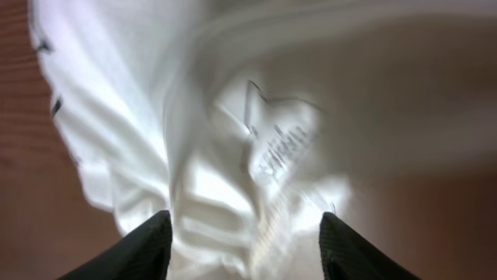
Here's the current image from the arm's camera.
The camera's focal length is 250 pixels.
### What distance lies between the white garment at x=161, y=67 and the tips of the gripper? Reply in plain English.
That's about 119mm.

